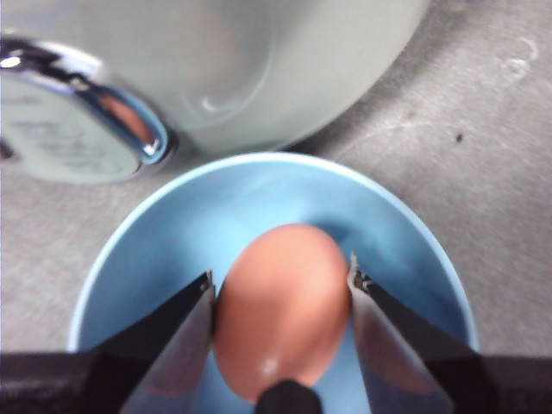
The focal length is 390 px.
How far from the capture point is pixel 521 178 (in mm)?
175

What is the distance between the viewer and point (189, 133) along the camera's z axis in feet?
0.40

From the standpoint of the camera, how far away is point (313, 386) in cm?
15.4

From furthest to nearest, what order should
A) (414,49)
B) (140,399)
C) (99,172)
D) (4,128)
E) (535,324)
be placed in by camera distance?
(414,49) → (535,324) → (99,172) → (4,128) → (140,399)

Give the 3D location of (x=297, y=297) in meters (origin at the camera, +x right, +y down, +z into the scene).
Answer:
(0.004, 0.027, 0.112)

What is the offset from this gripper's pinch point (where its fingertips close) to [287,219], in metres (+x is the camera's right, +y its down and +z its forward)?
(0.002, -0.020, 0.025)

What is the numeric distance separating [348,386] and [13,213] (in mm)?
181

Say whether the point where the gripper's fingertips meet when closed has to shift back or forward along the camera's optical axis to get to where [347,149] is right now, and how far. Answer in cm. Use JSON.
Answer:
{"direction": "forward", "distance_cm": 5.3}

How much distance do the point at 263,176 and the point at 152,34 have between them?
0.06 m

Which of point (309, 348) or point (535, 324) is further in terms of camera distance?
point (535, 324)

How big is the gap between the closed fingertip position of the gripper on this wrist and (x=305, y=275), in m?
0.02

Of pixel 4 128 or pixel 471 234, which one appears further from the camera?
pixel 471 234

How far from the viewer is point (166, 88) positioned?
0.325ft

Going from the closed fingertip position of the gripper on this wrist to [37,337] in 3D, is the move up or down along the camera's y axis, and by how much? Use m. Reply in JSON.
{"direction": "down", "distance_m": 0.035}

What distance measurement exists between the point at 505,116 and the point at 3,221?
0.821ft

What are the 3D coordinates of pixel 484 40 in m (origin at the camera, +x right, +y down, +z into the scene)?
(0.099, -0.082, 0.192)

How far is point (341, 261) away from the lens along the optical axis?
0.418ft

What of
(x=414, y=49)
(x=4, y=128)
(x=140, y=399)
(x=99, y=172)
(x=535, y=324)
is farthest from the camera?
(x=414, y=49)

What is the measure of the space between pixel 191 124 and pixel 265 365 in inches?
2.84

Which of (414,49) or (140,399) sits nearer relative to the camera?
(140,399)

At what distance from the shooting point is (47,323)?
7.16 inches

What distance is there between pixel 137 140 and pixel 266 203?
0.188 feet

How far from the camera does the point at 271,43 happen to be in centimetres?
10.0

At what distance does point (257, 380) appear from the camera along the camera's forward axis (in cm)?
10.5

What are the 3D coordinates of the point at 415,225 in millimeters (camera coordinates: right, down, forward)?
(42, 6, 124)

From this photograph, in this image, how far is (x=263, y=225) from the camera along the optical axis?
16.2cm

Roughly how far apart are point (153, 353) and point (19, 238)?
0.15m
